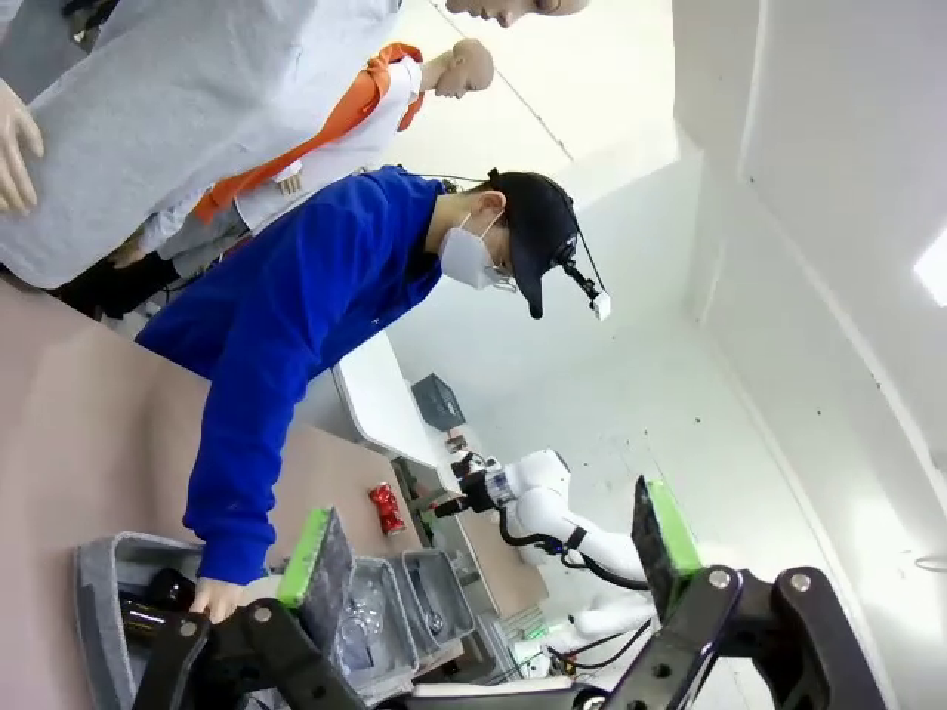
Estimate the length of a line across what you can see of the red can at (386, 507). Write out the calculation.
Actual span ~ 12.3 cm
Opposite edges: (378, 486), (397, 533)
Span in pixels = sqrt((397 - 378)**2 + (533 - 486)**2) = 51 px
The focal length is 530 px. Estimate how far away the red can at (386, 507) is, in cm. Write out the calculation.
Distance from the camera = focal length * actual span / span in pixels = 530 * 12.3 / 51 = 127.8 cm
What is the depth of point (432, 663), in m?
1.042
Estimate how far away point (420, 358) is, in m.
3.359
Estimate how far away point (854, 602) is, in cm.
277.0
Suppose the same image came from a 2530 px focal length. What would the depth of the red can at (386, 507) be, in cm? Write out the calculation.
Distance from the camera = focal length * actual span / span in pixels = 2530 * 12.3 / 51 = 610.2 cm
